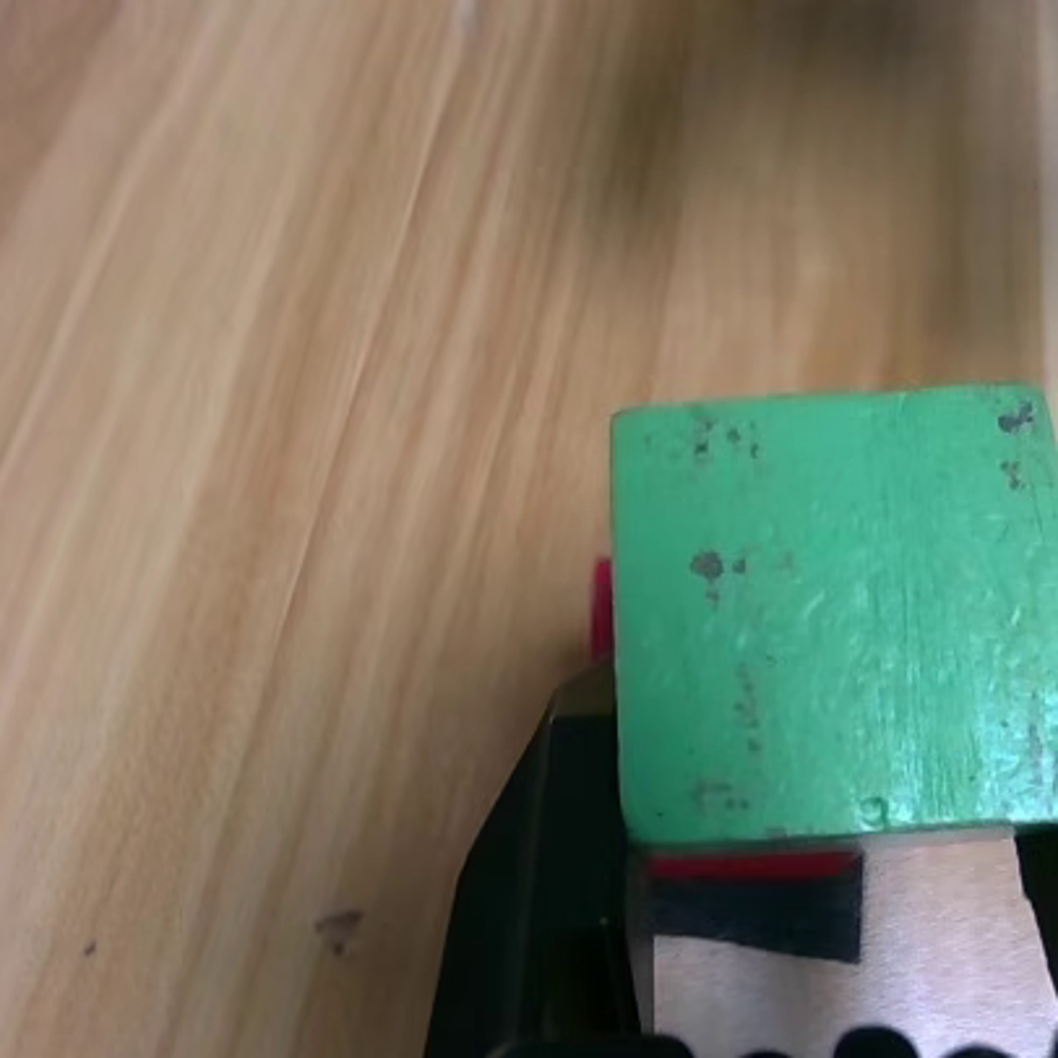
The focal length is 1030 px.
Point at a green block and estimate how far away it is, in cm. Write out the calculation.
Position in the image: (853, 657)
Endpoints: (837, 394), (864, 836)
Size in the image = √((864 − 837)² + (836 − 394)²) = 443 px
True size ≈ 3.9 cm
Distance = focal length × true size ÷ size in the image = 1030 × 3.9 ÷ 443 = 9.1 cm
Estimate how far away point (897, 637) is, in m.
0.086
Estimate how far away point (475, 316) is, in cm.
21.1
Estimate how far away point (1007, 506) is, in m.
0.088
